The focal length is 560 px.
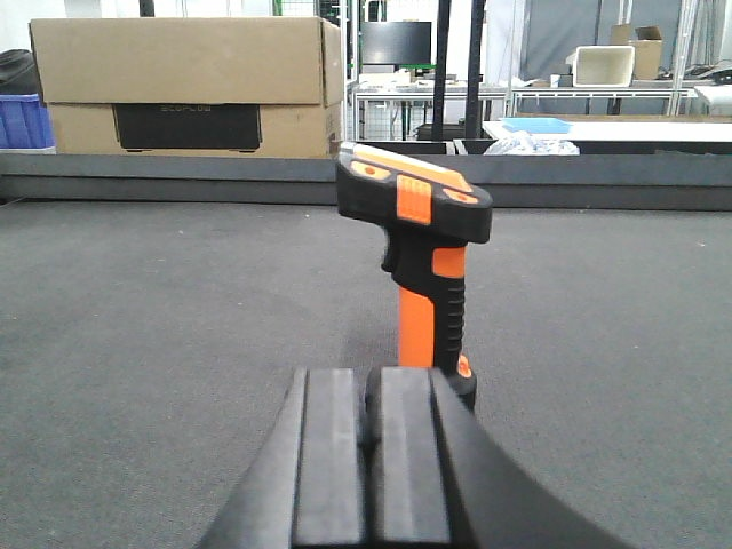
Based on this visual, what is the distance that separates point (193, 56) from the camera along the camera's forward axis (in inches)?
36.31

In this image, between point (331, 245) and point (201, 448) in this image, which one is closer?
point (201, 448)

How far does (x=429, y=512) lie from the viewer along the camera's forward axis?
0.079 meters

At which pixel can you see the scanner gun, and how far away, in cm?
[418, 269], 34.7 cm

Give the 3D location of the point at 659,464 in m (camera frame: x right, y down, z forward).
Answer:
(0.181, 0.128, 0.352)

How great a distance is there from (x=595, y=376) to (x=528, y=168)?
1.737 feet

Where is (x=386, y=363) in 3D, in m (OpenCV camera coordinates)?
(0.017, 0.087, 0.469)

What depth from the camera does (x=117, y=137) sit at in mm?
978

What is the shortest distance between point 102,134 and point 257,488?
1.026 m

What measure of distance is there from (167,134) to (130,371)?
2.021 ft

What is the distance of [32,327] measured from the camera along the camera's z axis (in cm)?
53.1

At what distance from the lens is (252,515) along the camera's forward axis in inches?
2.97

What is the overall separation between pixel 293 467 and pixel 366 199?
23.9 cm

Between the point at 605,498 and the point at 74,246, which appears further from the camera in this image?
the point at 74,246

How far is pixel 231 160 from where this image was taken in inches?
37.38

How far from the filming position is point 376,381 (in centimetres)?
11.3

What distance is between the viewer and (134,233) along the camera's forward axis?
0.808 m

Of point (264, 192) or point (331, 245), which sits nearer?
point (331, 245)
